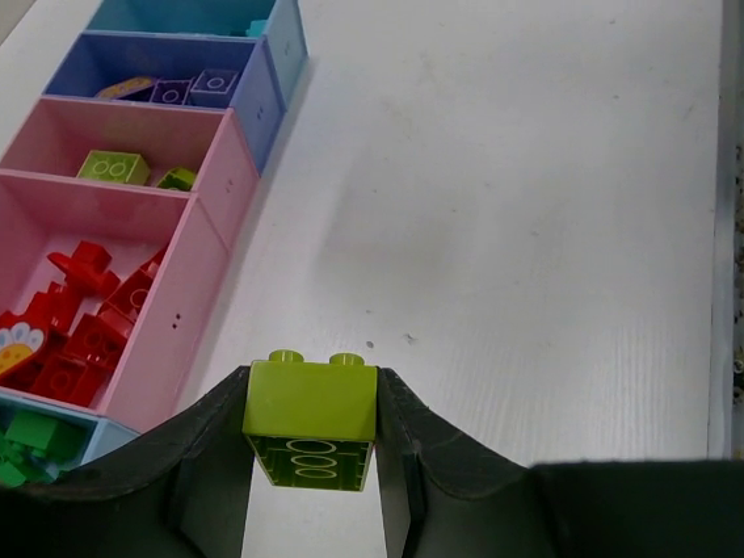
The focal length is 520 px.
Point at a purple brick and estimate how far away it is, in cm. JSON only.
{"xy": [169, 92], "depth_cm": 41.5}
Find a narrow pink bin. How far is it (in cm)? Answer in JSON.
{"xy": [196, 141], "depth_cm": 39.3}
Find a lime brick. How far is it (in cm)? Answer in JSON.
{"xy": [310, 412], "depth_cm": 12.3}
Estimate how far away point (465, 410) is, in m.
0.321
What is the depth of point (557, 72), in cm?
43.1
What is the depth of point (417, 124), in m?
0.427
